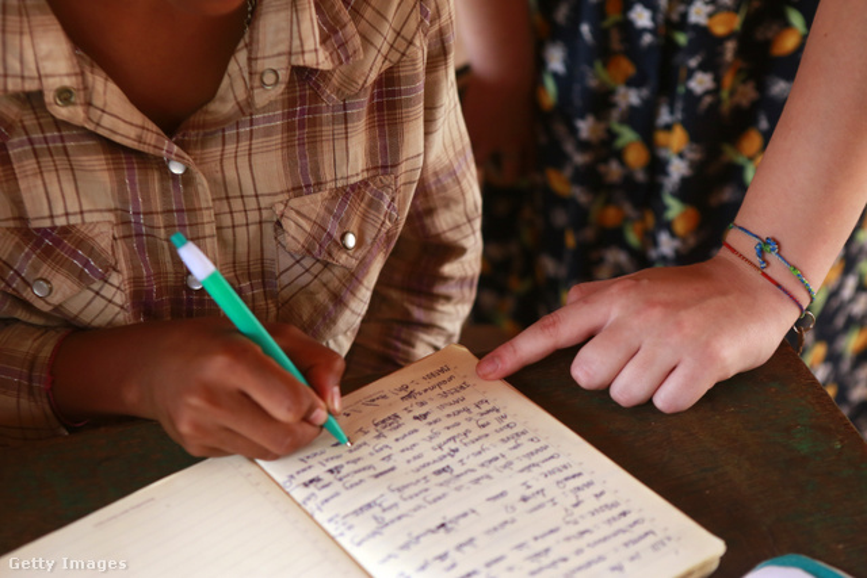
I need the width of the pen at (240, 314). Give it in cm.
0.8 cm
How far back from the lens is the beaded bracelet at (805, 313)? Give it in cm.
69.8 cm
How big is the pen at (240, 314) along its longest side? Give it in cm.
11.6 cm
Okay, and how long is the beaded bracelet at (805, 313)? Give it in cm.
6.6 cm
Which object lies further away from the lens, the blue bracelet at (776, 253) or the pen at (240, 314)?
The blue bracelet
